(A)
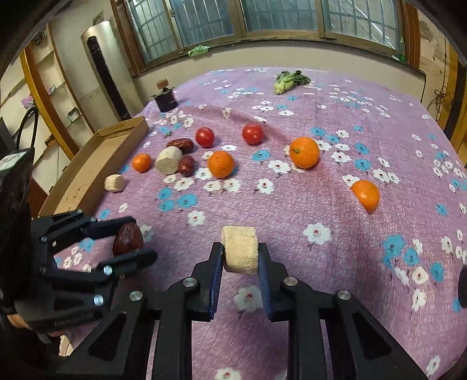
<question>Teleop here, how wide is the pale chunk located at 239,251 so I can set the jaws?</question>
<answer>2.0 centimetres</answer>
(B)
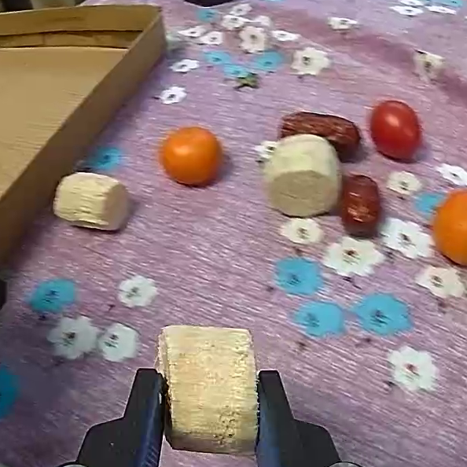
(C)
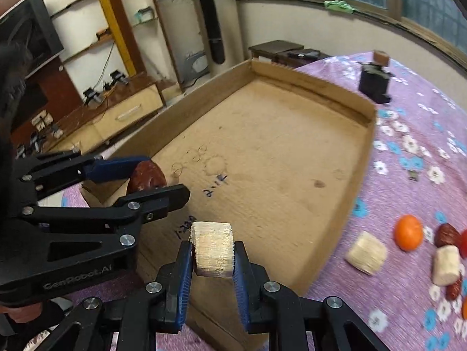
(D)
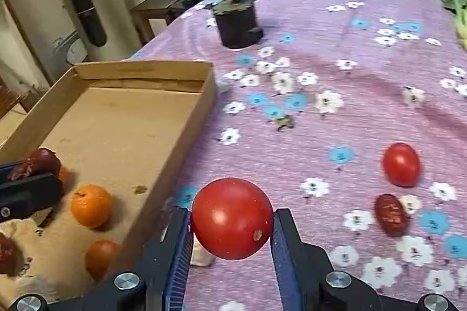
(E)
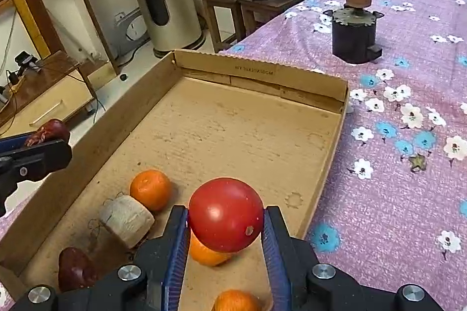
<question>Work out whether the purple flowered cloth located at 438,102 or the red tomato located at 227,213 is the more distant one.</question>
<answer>The purple flowered cloth</answer>
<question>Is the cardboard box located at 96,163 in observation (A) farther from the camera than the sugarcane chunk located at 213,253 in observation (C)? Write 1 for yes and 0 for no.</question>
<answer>1</answer>
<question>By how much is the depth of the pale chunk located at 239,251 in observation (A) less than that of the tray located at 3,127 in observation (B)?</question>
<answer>22.0 centimetres</answer>
